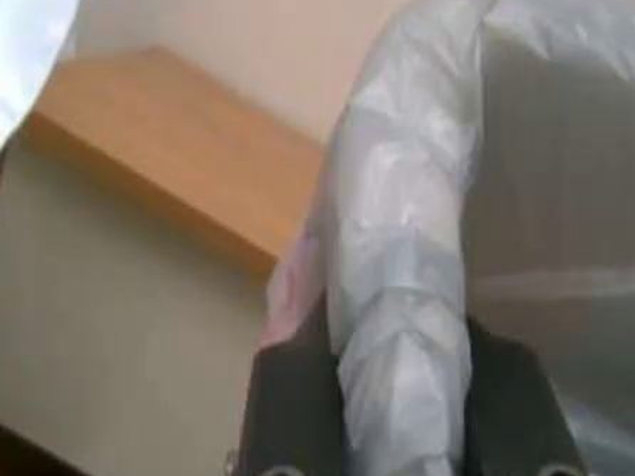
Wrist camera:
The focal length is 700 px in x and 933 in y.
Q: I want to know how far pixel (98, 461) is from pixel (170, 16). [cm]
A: 38.9 centimetres.
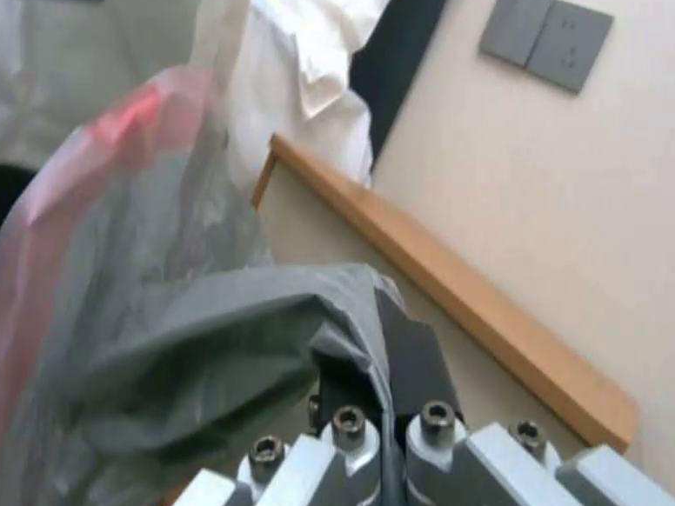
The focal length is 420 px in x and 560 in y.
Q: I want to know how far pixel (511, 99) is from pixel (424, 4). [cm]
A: 19.3 centimetres.
